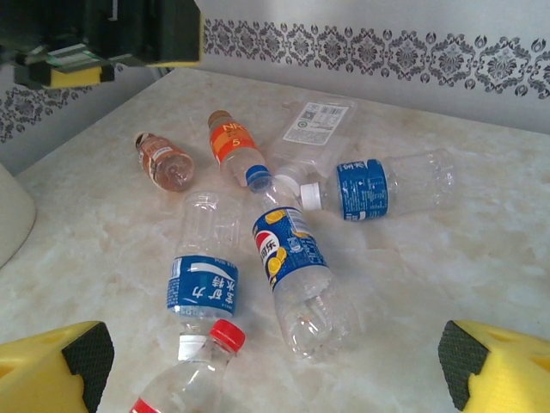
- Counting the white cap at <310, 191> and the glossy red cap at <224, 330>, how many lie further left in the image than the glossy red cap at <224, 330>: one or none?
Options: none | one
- none
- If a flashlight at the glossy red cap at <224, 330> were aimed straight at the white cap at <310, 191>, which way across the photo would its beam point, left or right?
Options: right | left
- right
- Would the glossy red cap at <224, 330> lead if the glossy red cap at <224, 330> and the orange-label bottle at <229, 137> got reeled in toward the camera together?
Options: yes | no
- yes
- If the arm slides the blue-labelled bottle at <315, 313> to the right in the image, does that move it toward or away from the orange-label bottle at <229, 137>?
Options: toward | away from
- away from
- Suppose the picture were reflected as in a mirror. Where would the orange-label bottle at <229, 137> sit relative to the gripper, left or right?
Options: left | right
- right
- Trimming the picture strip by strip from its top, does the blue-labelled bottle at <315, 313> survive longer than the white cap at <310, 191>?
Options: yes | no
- yes
